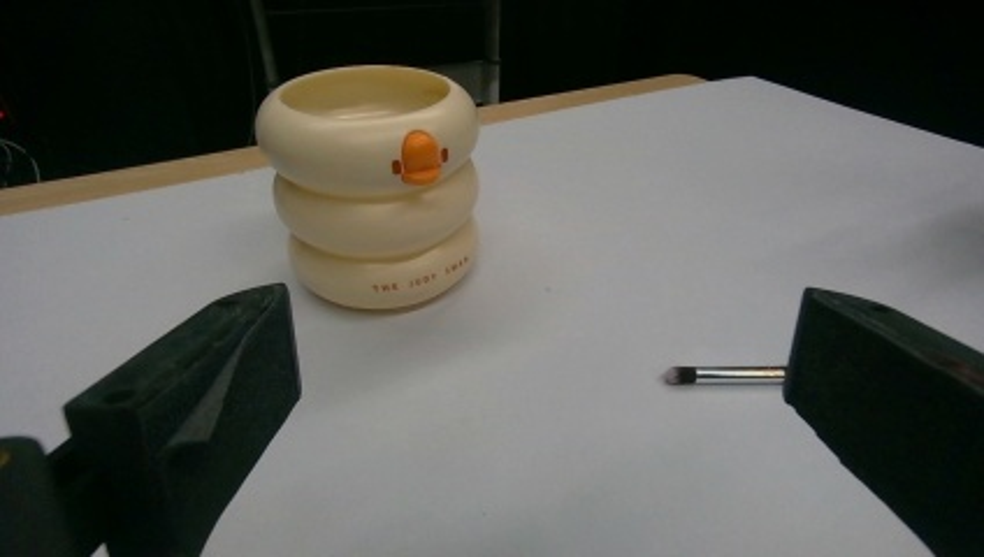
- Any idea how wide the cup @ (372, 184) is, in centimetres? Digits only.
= 10
